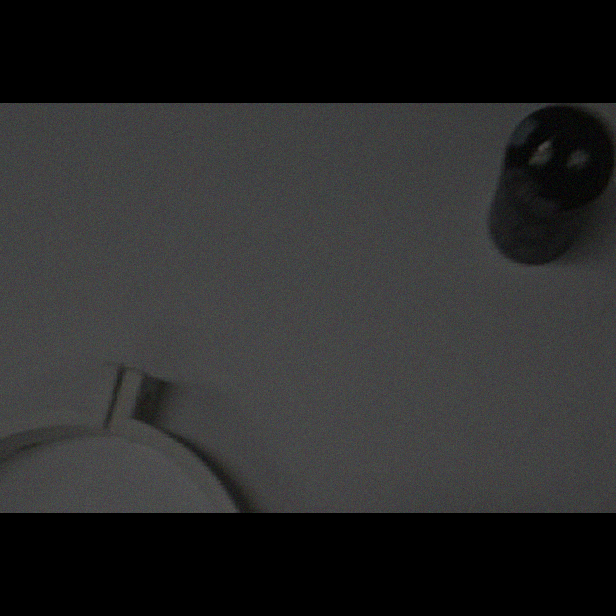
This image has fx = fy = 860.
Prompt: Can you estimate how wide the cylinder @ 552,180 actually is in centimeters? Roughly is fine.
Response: 3 centimetres

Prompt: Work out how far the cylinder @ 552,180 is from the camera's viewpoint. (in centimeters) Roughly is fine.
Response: 23 centimetres

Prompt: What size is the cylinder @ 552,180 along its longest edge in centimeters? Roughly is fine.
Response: 5 centimetres

